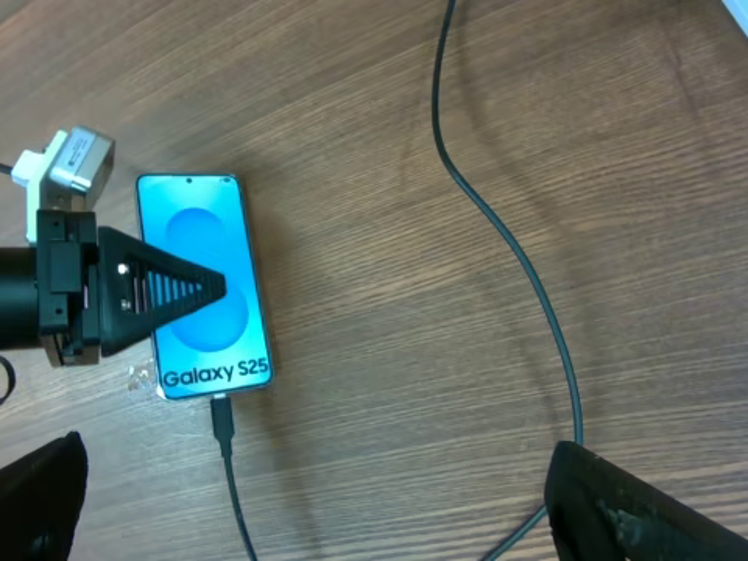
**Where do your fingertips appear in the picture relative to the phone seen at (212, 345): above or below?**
below

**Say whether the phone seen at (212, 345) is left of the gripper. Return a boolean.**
true

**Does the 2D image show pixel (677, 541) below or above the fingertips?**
below

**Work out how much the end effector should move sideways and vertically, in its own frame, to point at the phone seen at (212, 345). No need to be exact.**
left 2 in / down 4 in

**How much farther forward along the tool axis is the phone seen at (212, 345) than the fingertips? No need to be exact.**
around 7 in

